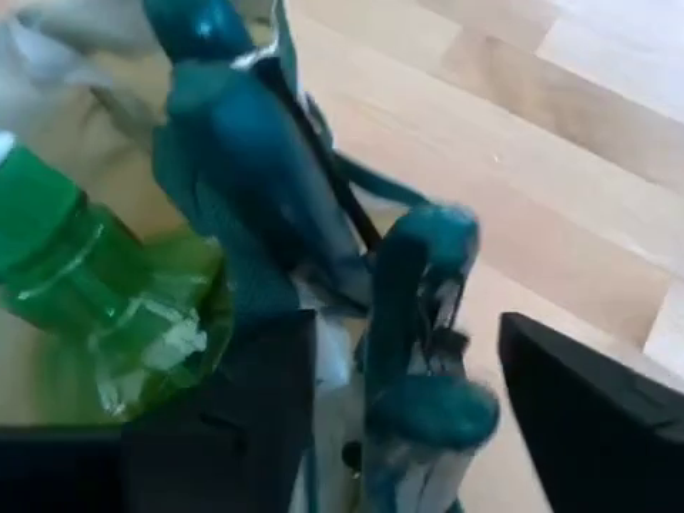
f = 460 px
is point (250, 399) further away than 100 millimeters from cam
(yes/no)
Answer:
no
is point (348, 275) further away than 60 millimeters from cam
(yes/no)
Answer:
yes
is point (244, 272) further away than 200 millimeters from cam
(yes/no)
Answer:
no
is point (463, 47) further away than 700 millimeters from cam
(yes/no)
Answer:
no
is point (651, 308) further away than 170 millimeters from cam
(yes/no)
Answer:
yes
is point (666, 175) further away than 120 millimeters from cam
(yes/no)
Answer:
yes
